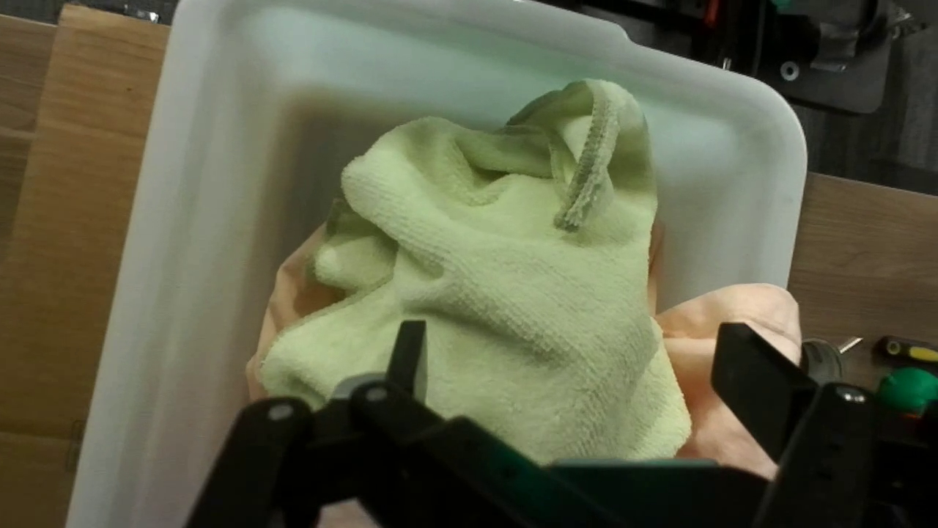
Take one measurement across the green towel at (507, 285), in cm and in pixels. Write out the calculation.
True size ≈ 14.6 cm
Endpoints: (312, 314), (647, 265)
Apparent size = √((647 - 312)² + (314 - 265)²) = 339 px
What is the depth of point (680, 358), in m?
0.253
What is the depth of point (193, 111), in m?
0.208
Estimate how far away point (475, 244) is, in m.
0.209
